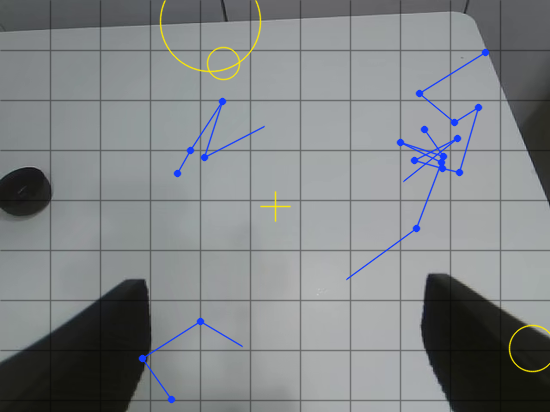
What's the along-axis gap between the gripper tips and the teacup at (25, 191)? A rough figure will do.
approx. 310 mm
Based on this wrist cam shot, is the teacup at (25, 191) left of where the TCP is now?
yes
